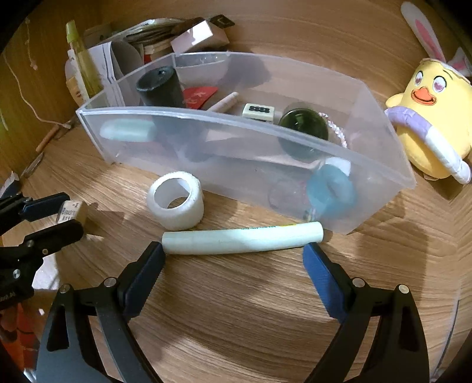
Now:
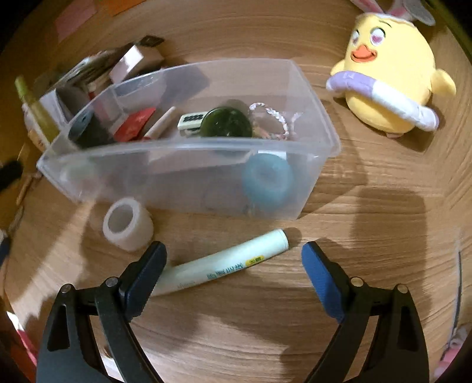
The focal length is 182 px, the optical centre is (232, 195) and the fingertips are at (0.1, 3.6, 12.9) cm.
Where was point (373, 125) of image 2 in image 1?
[416, 164]
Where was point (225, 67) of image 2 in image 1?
[294, 68]
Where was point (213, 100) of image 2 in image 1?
[278, 98]
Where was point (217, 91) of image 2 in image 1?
[281, 90]
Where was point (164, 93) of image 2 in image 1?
[224, 77]
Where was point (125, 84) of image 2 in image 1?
[187, 56]
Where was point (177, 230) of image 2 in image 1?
[231, 218]
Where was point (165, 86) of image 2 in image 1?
[226, 70]
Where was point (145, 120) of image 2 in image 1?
[206, 97]
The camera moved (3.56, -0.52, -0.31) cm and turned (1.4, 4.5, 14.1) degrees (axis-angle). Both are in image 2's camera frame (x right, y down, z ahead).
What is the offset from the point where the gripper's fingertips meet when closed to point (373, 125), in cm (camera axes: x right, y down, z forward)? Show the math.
In image 1: (416, 164)
Lens distortion: too large to triangulate
Depth ~ 16.4 cm
Right of the camera ~ 17.6 cm
Down from the camera ~ -8.7 cm
From the fingertips = (right, down, depth) - fingertips = (17.6, -8.7, 16.4) - (0.1, 3.6, 12.9) = (17.5, -12.3, 3.5) cm
Between the fingers? no
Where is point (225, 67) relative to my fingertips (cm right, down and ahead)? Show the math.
In image 1: (294, 68)
Lens distortion: too large to triangulate
Depth ~ 16.8 cm
Right of the camera ~ -0.9 cm
Down from the camera ~ -14.5 cm
From the fingertips = (right, down, depth) - fingertips = (-0.9, -14.5, 16.8) - (0.1, 3.6, 12.9) = (-1.0, -18.1, 3.9) cm
Between the fingers? no
